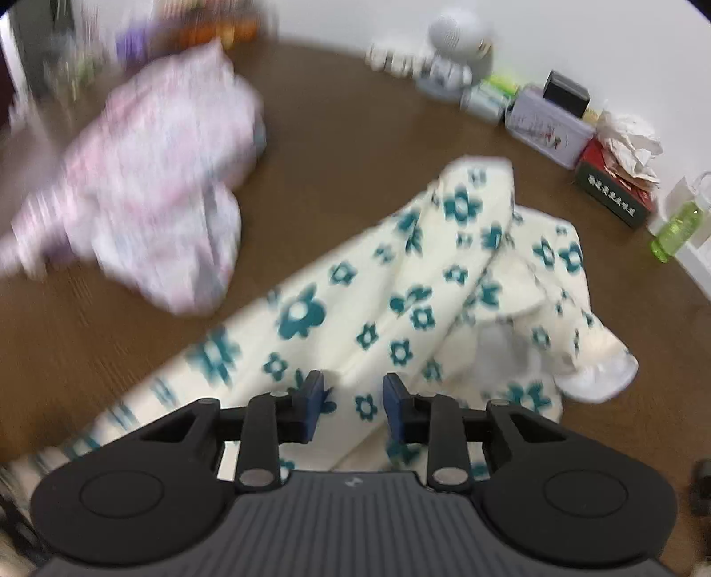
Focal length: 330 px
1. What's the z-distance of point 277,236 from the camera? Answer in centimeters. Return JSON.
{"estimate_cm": 22.8}
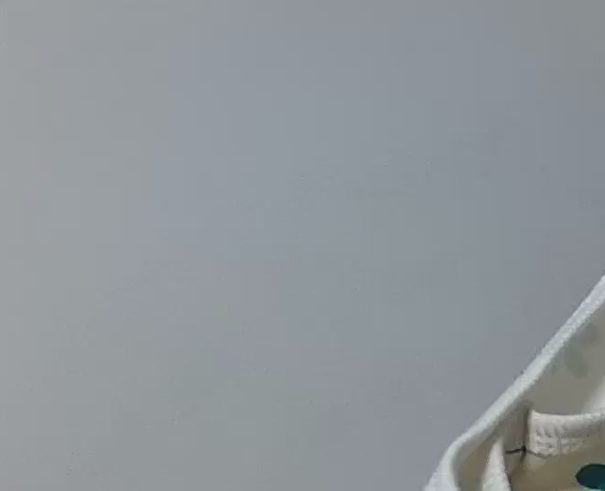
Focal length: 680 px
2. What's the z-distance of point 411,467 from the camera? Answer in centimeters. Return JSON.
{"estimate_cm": 74.6}
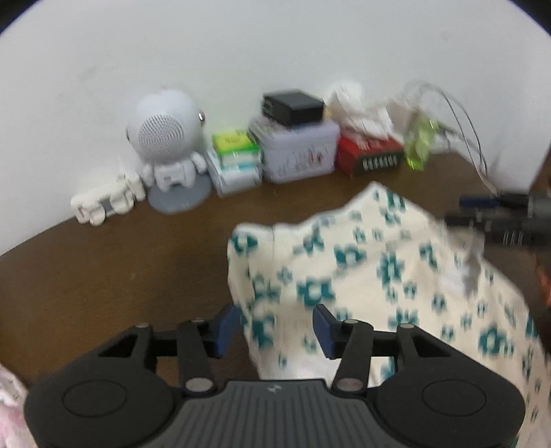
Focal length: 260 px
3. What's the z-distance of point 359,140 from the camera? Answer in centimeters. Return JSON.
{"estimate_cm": 32.6}
